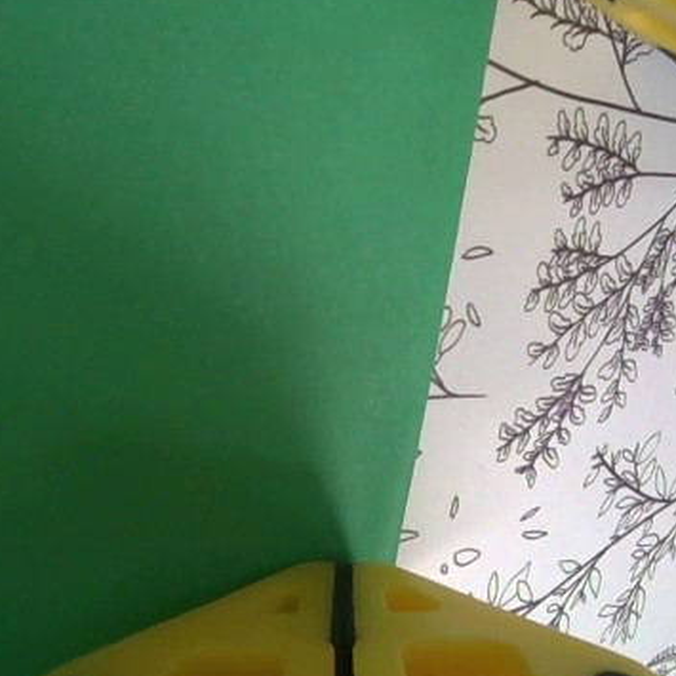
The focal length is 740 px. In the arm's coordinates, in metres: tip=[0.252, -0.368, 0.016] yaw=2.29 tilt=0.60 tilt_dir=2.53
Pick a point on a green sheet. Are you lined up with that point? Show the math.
Green sheet: at (90, 151)
Spot straight below the gripper: (341, 594)
Error right in the picture ≈ -0.025 m
Error up in the picture ≈ 0.056 m
Picture right, in the arm's axes = (cos(yaw), sin(yaw)) = (cos(2.29), sin(2.29)) = (-0.659, 0.752)
Picture up, in the arm's axes = (-sin(yaw), cos(yaw)) = (-0.752, -0.659)
Move = error right × picture right + error up × picture up = -0.025 × (-0.659, 0.752) + 0.056 × (-0.752, -0.659) = (-0.026, -0.056) m
New position = tip + move = (0.252, -0.368) + (-0.026, -0.056) = (0.226, -0.424) m
Length of the move = √((-0.026)² + (-0.056)²) = 0.062 m
Lined up (within 0.02 m)? 0.062 ≥ 0.02, so no
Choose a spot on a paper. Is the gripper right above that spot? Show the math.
Paper: at (675, 465)
Spot straight below the gripper: (341, 594)
Error right in the picture ≈ 0.071 m
Error up in the picture ≈ -0.004 m
Picture right, in the arm's axes = (cos(yaw), sin(yaw)) = (cos(2.29), sin(2.29)) = (-0.659, 0.752)
Picture up, in the arm's axes = (-sin(yaw), cos(yaw)) = (-0.752, -0.659)
Move = error right × picture right + error up × picture up = 0.071 × (-0.659, 0.752) + (-0.004) × (-0.752, -0.659) = (-0.044, 0.056) m
New position = tip + move = (0.252, -0.368) + (-0.044, 0.056) = (0.208, -0.312) m
Length of the move = √((-0.044)² + 0.056²) = 0.071 m
Lined up (within 0.02 m)? 0.071 ≥ 0.02, so no
